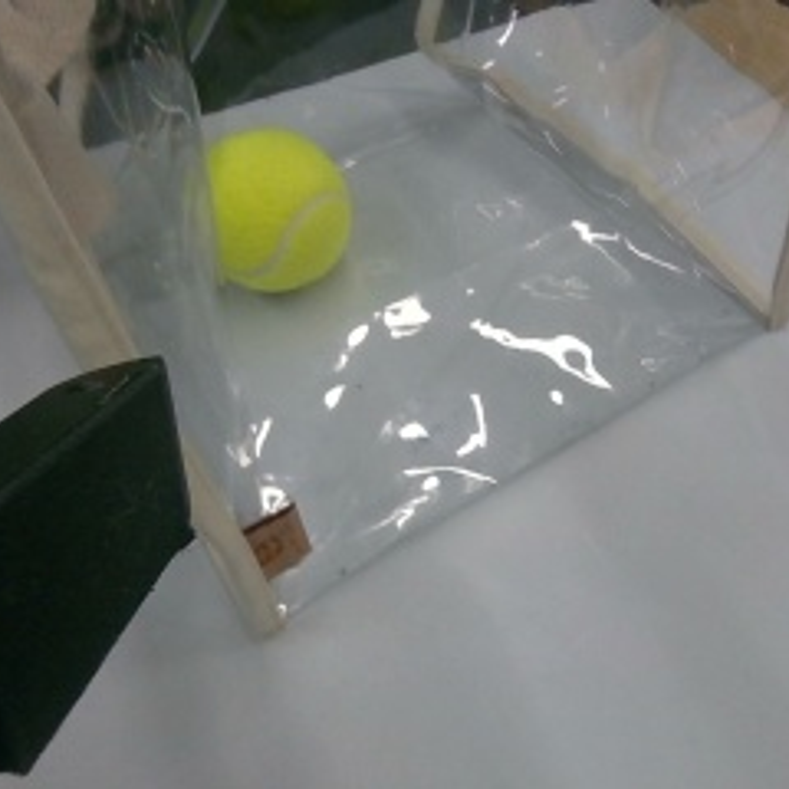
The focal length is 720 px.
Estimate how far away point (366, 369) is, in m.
0.302
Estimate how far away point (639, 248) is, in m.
0.339
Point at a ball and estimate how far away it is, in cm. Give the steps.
Position in the image: (277, 208)
Edge pixels: (273, 129), (289, 289)
Size in the image = √((289 - 273)² + (289 - 129)²) = 161 px
Real size ≈ 6.5 cm
Depth = focal length · real size / size in the image = 720 · 6.5 / 161 = 29.1 cm
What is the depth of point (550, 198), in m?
0.357
